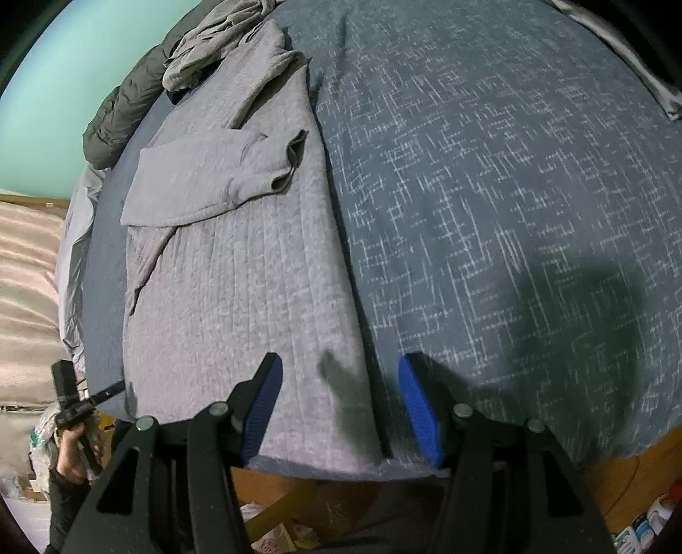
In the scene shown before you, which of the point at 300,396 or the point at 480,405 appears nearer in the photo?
the point at 480,405

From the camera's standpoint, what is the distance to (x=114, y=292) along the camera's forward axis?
0.451 m

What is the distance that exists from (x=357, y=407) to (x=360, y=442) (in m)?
0.020

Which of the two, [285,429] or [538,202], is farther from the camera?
[285,429]

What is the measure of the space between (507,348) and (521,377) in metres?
0.015

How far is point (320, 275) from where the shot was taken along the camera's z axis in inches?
6.04

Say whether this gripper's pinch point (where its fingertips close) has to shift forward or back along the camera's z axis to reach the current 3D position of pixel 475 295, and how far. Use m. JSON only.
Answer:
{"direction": "back", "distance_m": 0.023}

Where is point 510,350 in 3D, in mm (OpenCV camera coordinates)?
(73, 24, 94)

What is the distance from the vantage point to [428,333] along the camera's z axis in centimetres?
11.6

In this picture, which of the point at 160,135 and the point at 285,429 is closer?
the point at 285,429

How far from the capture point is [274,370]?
0.344 feet

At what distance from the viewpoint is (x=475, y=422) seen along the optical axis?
6.8 centimetres

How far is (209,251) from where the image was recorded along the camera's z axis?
0.759ft

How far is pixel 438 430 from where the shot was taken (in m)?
0.069

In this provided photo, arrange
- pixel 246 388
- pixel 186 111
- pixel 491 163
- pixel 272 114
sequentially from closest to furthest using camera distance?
pixel 246 388 < pixel 491 163 < pixel 272 114 < pixel 186 111

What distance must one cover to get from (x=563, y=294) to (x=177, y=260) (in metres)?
0.350

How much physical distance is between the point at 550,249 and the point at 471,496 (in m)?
0.103

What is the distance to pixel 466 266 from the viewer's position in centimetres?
11.1

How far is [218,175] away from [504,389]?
0.973ft

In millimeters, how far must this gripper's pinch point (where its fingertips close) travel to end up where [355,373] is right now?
9

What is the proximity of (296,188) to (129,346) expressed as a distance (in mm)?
429

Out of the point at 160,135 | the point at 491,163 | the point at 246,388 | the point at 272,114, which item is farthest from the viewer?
the point at 160,135

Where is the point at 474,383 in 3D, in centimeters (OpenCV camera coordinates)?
(5.9, 3.9, 10.1)

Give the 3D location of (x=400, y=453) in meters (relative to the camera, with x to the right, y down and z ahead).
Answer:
(0.032, 0.083, 0.117)

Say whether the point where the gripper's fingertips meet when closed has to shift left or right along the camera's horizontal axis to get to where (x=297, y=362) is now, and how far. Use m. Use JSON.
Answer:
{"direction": "left", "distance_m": 0.027}

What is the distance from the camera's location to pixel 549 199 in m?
0.090

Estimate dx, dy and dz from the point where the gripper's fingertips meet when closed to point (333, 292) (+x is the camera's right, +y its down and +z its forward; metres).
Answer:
(-0.005, -0.038, 0.018)
